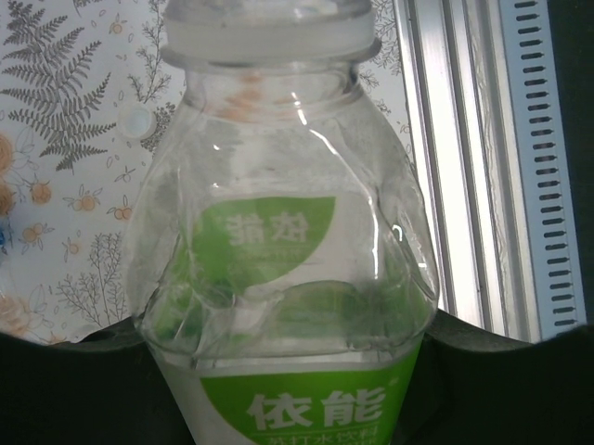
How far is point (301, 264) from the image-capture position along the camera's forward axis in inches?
12.01

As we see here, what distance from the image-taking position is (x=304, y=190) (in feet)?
1.024

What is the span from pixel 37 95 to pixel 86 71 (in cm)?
4.9

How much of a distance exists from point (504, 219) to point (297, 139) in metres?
0.192

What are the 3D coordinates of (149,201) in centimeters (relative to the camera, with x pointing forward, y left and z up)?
(31.1, 12.3, 1.9)

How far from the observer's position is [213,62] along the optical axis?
0.312 m

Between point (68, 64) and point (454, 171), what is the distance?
1.157 ft

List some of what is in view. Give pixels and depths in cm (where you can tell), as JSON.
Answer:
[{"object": "bottle", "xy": [283, 278]}, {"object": "loose cap", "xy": [137, 119], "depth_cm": 31.8}]

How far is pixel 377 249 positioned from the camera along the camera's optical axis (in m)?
0.306

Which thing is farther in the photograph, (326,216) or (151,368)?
(326,216)

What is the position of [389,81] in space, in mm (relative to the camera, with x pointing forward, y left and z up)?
(313, -83, 123)

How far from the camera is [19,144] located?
322 mm

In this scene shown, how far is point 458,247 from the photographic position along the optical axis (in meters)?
0.314

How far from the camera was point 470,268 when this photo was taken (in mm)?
315

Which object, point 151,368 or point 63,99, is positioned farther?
point 63,99

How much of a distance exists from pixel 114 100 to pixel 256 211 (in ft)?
0.526

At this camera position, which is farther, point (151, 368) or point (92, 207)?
point (92, 207)

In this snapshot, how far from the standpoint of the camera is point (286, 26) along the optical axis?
311 millimetres
